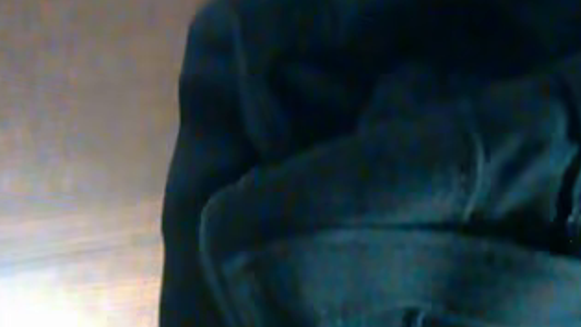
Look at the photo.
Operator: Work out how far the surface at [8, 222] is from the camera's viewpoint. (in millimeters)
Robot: Roughly 262 millimeters
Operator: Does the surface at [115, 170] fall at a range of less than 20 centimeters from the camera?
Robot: No
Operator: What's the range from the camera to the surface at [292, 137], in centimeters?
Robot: Roughly 24.0 centimeters
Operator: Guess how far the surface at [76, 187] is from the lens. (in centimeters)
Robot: Roughly 26.0 centimeters
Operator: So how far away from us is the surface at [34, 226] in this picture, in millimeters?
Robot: Roughly 263 millimeters
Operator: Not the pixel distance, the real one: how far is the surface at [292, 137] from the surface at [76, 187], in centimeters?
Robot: Roughly 9.7 centimeters
